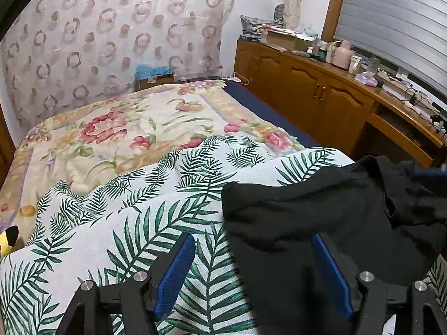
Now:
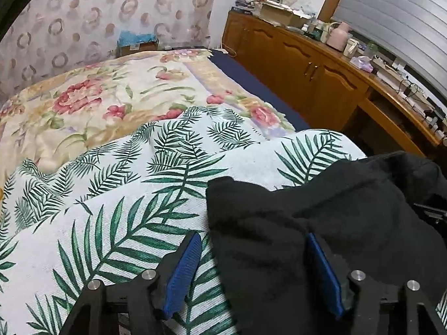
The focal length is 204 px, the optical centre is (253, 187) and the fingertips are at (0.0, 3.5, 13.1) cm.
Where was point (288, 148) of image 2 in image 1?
[286, 164]
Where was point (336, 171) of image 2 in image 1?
[322, 175]
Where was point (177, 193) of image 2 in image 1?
[203, 198]
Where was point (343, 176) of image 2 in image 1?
[327, 177]
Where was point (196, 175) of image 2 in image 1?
[216, 186]
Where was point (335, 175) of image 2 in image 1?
[321, 177]
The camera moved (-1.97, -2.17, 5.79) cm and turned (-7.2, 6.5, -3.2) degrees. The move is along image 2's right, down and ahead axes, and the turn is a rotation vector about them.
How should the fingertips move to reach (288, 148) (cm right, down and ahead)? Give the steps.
Same point in image 1: (286, 164)
Lens distortion: small
Without the rotation = (286, 164) rotated by (7.2, -6.5, 3.2) degrees = (265, 139)
Shift in x = 265 - 288 = -23 px
Pixels from centre = 265 - 253 = 12 px
Depth = (focal length · move right - pixels from centre · move ahead) / shift = (204 · (-1.97) - 12 · 5.79) / (-23) = (-401.88 - 69.48) / (-23) = -471.36 / (-23) = 20.5 cm
Right of the camera = (x - centre x) · depth / focal length = (288 - 253) · 20.5 / 204 = 3.5 cm
Down from the camera = (y - centre y) · depth / focal length = (148 - 187) · 20.5 / 204 = -3.9 cm
Offset = (right, down, depth) - fingertips = (3.5, -3.9, 20.5) - (0.0, 3.5, 13.1) = (3.5, -7.4, 7.4) cm
Between the fingers? no
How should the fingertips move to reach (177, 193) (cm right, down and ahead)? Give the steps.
Same point in image 1: (203, 198)
Lens distortion: small
Without the rotation = (203, 198) rotated by (7.2, -6.5, 3.2) degrees = (178, 169)
Shift in y = 169 - 193 = -24 px
Pixels from centre = 169 - 187 = -18 px
Depth = (focal length · move down - pixels from centre · move ahead) / shift = (204 · (-2.17) - (-18) · 5.79) / (-24) = (-442.68 - (-104.22)) / (-24) = -338.46 / (-24) = 14.1 cm
Right of the camera ≈ -5.6 cm
Down from the camera ≈ 0.5 cm
Offset = (right, down, depth) - fingertips = (-5.6, 0.5, 14.1) - (0.0, 3.5, 13.1) = (-5.6, -3.0, 1.0) cm
Between the fingers? no
